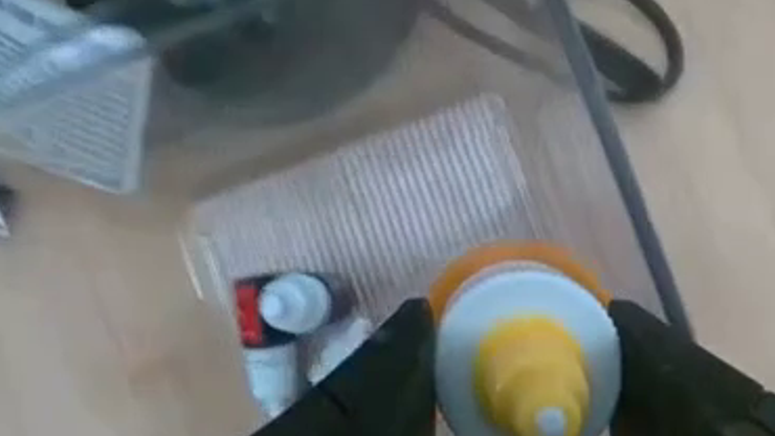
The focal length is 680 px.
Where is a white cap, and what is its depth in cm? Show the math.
Position in the image: (298, 296)
Edge pixels: (258, 303), (331, 303)
Span in the image = 331 - 258 = 73 px
Actual span ≈ 2.3 cm
Depth = focal length * actual span / span in the image = 680 * 2.3 / 73 = 21.4 cm
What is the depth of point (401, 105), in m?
0.240
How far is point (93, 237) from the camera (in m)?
0.255
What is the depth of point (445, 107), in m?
0.238
